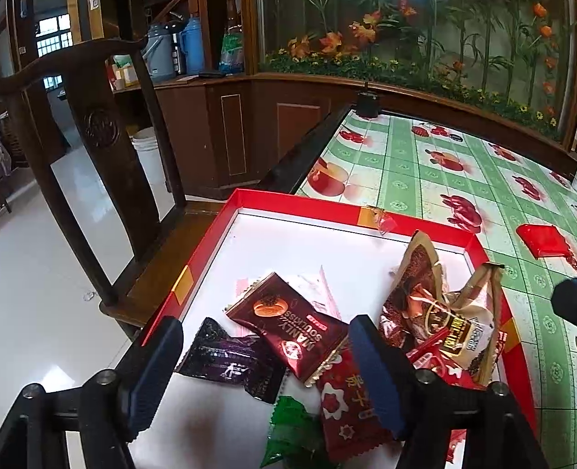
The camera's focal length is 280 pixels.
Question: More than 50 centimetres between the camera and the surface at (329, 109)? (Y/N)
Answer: Y

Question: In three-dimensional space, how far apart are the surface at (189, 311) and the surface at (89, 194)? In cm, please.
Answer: They're about 222 centimetres apart.

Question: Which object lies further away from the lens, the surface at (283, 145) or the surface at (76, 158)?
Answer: The surface at (76, 158) is deeper.

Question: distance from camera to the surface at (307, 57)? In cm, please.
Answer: Approximately 122 centimetres.

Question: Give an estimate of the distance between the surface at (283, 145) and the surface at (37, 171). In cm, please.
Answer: Close to 132 centimetres.

